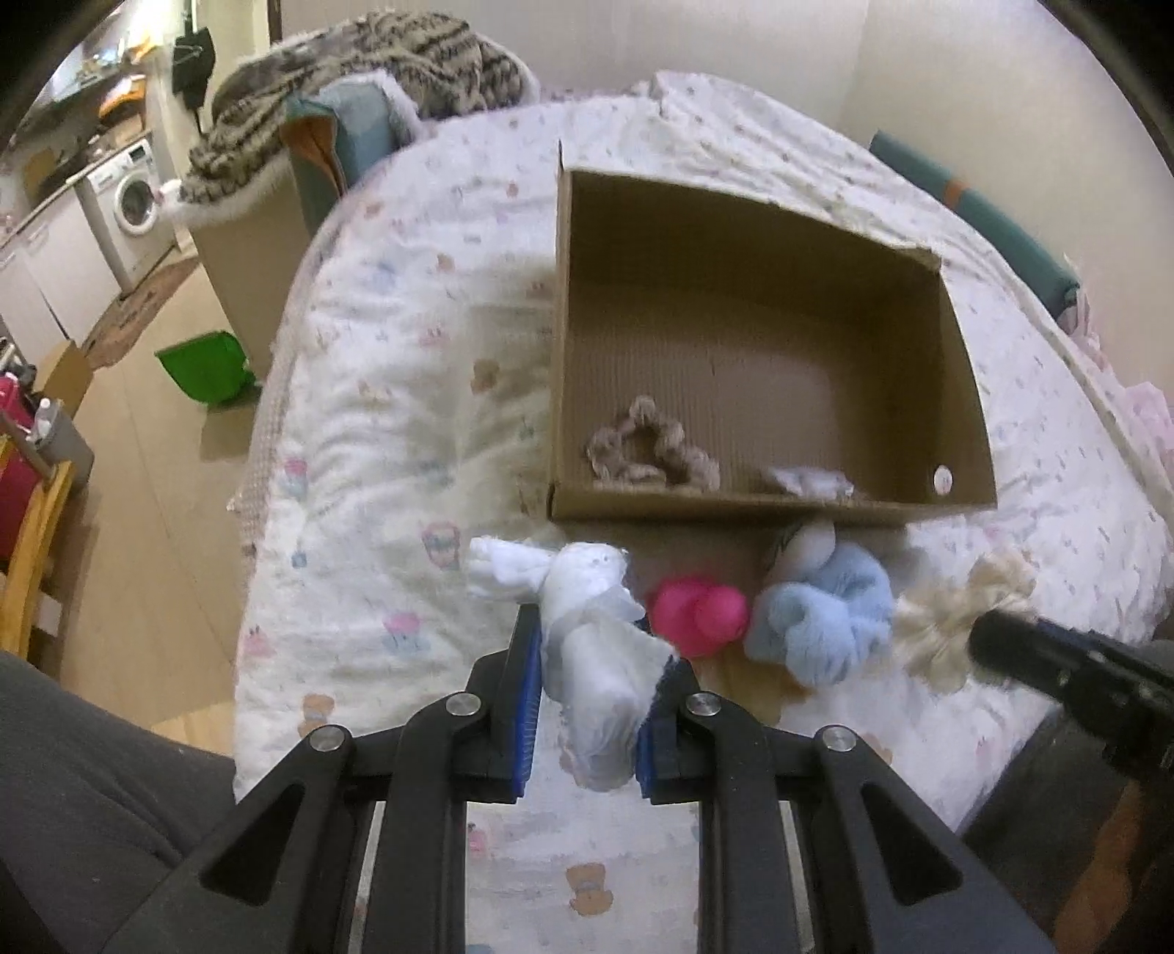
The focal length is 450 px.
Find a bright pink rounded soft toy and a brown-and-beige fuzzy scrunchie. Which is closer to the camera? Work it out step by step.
Bright pink rounded soft toy: pixel (698, 614), depth ≈ 20.7 cm
Brown-and-beige fuzzy scrunchie: pixel (687, 465), depth ≈ 26.5 cm
Comparison: 20.7 < 26.5
Answer: bright pink rounded soft toy
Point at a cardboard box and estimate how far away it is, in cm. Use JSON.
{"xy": [792, 339], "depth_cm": 30.7}
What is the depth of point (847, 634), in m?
0.162
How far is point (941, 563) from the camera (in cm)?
25.0
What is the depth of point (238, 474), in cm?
79.1
